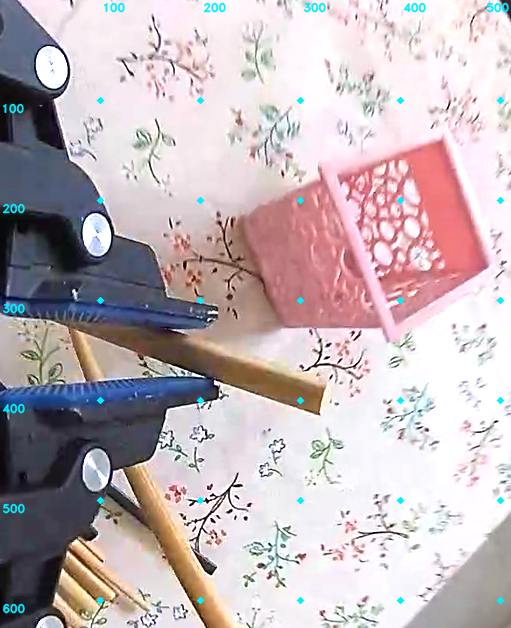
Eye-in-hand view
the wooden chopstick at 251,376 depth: 12.5 centimeters
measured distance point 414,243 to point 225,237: 10.3 centimeters
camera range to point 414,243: 28.1 centimeters
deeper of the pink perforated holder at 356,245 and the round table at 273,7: the round table
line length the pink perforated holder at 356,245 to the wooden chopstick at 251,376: 10.3 centimeters
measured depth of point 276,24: 31.1 centimeters
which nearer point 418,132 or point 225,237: point 225,237
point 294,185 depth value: 31.5 centimeters
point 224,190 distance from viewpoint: 29.6 centimeters
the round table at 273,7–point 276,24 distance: 1.4 centimeters
